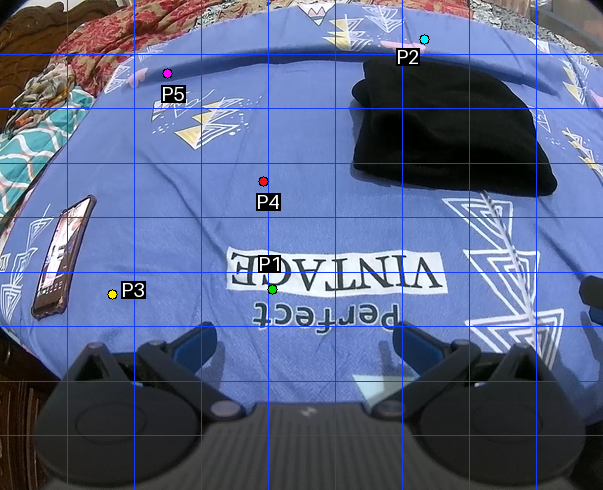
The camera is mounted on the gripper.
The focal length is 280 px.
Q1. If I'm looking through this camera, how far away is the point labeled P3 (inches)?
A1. 8 inches.

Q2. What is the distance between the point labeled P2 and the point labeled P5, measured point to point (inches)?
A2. 21 inches.

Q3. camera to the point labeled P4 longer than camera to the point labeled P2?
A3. No.

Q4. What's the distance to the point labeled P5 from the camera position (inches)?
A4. 18 inches.

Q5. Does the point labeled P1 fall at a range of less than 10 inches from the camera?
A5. Yes.

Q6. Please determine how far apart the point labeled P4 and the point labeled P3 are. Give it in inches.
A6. 7 inches.

